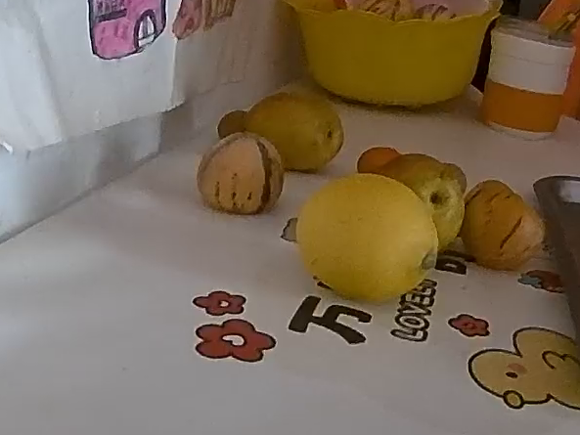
The estimated width of the yellow-green fruit at pixel column 368, row 237 is 5.9 centimetres.
The camera depth at the yellow bowl is 62.4 centimetres.
From where the picture was taken, the orange-white cup is about 62.4 centimetres away.
The distance from the yellow bowl at pixel column 362, row 56 to the big yellow fruit at pixel column 302, row 126 is 20.9 centimetres.
